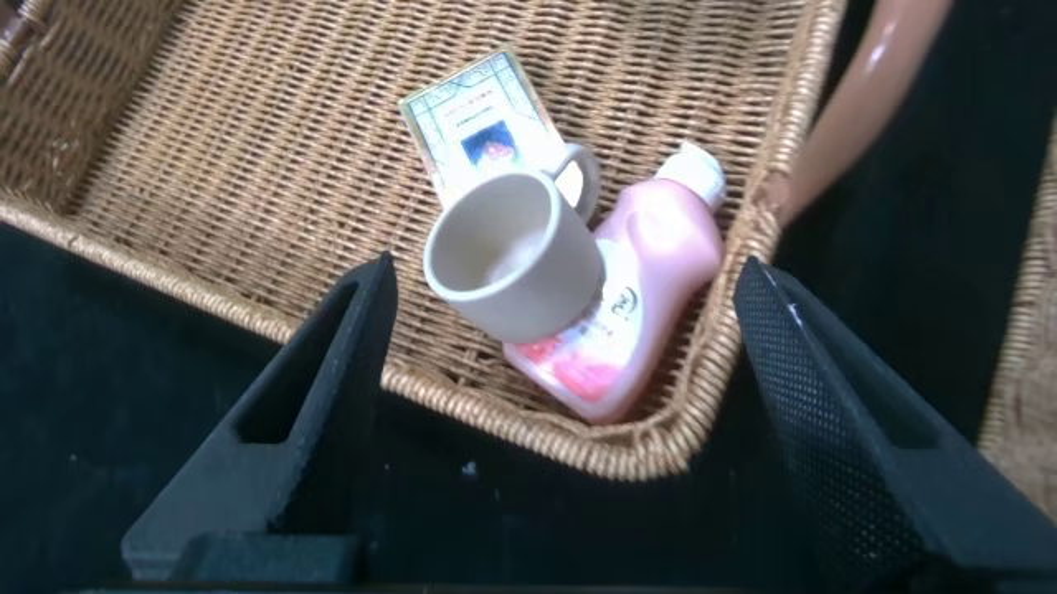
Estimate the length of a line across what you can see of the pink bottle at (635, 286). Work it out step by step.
Actual span ≈ 10.1 cm
Edge pixels: (553, 394), (722, 173)
Span in pixels = sqrt((722 - 553)^2 + (394 - 173)^2) = 278 px
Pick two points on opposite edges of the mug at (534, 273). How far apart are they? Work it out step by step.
Actual span ≈ 6.0 cm
Edge pixels: (493, 177), (559, 331)
Span in pixels = sqrt((559 - 493)^2 + (331 - 177)^2) = 168 px
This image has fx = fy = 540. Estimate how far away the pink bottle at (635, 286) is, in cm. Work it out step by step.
Depth = focal length * actual span / span in pixels = 540 * 10.1 / 278 = 19.6 cm
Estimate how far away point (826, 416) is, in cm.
9.4
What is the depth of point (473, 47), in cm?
27.0
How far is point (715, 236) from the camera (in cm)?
18.8
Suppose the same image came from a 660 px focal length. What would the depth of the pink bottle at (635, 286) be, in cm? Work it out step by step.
Depth = focal length * actual span / span in pixels = 660 * 10.1 / 278 = 24.0 cm
